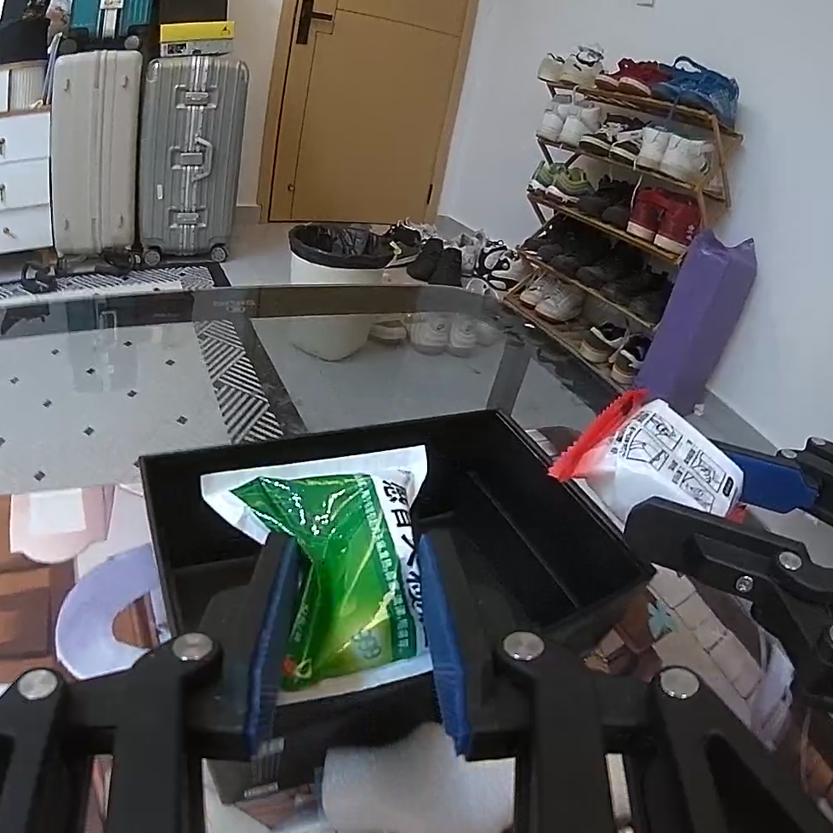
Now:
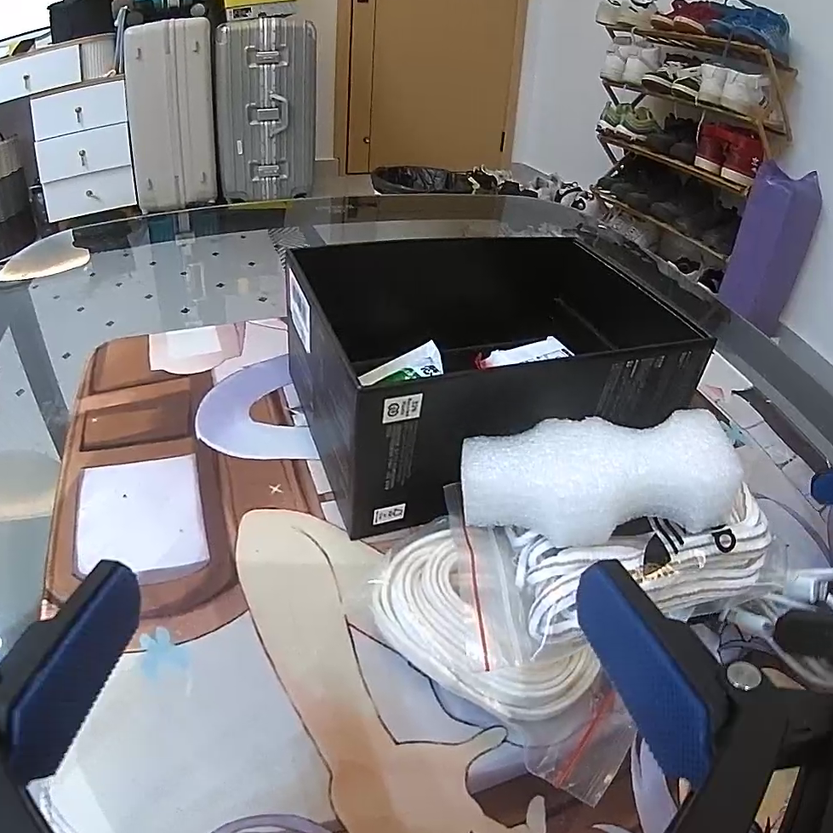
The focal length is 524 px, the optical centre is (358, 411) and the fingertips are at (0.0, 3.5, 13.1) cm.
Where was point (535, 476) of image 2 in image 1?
[402, 804]
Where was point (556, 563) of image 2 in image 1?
out of view
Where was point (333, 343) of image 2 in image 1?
[178, 627]
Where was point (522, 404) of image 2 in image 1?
[395, 717]
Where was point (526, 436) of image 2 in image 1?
[399, 748]
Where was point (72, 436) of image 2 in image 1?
out of view
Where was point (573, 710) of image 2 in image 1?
out of view
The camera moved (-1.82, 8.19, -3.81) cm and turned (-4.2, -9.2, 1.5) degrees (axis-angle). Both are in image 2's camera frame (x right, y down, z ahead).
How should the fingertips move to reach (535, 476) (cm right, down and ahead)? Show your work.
Same point in image 1: (402, 804)
Lens distortion: too large to triangulate
Depth by eye ≈ 14.8 cm
Right of the camera ≈ 5.2 cm
Down from the camera ≈ 1.9 cm
From the fingertips = (right, down, depth) - fingertips = (5.2, 1.9, 14.8) - (0.0, 3.5, 13.1) = (5.2, -1.6, 1.7) cm
Between the fingers? no
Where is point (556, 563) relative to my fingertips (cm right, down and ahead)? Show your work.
Same point in image 1: out of view, so can't triangulate
Depth by eye ≈ 14.1 cm
Right of the camera ≈ 5.8 cm
Down from the camera ≈ 4.5 cm
From the fingertips = (right, down, depth) - fingertips = (5.8, 4.5, 14.1) - (0.0, 3.5, 13.1) = (5.8, 1.0, 1.0) cm
Between the fingers? no
